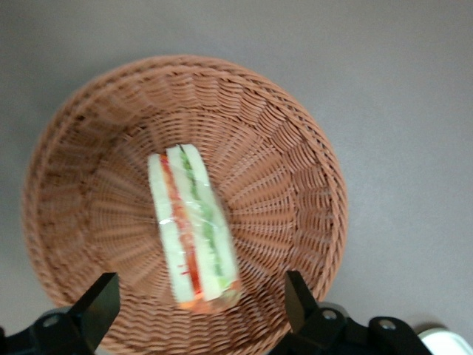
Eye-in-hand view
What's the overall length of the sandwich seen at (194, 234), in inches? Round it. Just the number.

6

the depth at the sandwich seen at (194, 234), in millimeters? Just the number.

212

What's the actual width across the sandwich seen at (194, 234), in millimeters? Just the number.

51

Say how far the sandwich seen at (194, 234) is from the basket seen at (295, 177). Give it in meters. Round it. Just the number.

0.13

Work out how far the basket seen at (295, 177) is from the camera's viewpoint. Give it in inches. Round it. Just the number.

11

